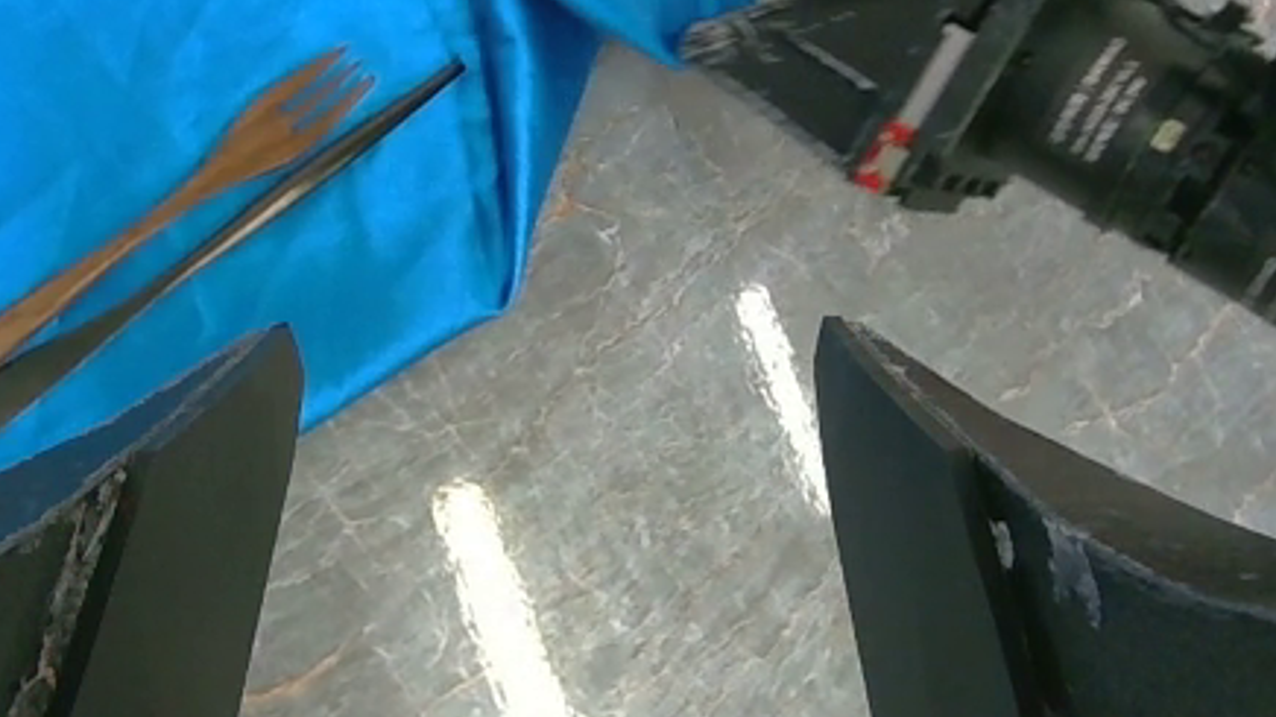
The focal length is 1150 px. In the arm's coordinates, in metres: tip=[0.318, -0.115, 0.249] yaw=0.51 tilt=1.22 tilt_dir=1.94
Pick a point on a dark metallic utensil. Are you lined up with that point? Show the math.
Dark metallic utensil: pixel (33, 373)
Where the gripper would land if lowered straight down: (293, 489)
Error right in the image: about -0.079 m
Error up in the image: about 0.031 m
Image right, in the arm's axes = (cos(yaw), sin(yaw)) = (cos(0.51), sin(0.51)) = (0.873, 0.488)
Image up, in the arm's axes = (-sin(yaw), cos(yaw)) = (-0.488, 0.873)
Move = error right * image right + error up * image up = -0.079 * (0.873, 0.488) + 0.031 * (-0.488, 0.873) = (-0.084, -0.011) m
Goal = tip + move = (0.318, -0.115) + (-0.084, -0.011) = (0.234, -0.126) m
Length of the move = sqrt((-0.084)^2 + (-0.011)^2) = 0.085 m
Lined up (within 0.02 m)? 0.085 >= 0.02, so no
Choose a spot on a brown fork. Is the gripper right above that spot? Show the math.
Brown fork: pixel (294, 115)
Where the gripper would land if lowered straight down: (293, 489)
Error right in the image: about -0.008 m
Error up in the image: about 0.123 m
Image right, in the arm's axes = (cos(yaw), sin(yaw)) = (cos(0.51), sin(0.51)) = (0.873, 0.488)
Image up, in the arm's axes = (-sin(yaw), cos(yaw)) = (-0.488, 0.873)
Move = error right * image right + error up * image up = -0.008 * (0.873, 0.488) + 0.123 * (-0.488, 0.873) = (-0.067, 0.103) m
Goal = tip + move = (0.318, -0.115) + (-0.067, 0.103) = (0.251, -0.012) m
Length of the move = sqrt((-0.067)^2 + 0.103^2) = 0.123 m
Lined up (within 0.02 m)? 0.123 >= 0.02, so no
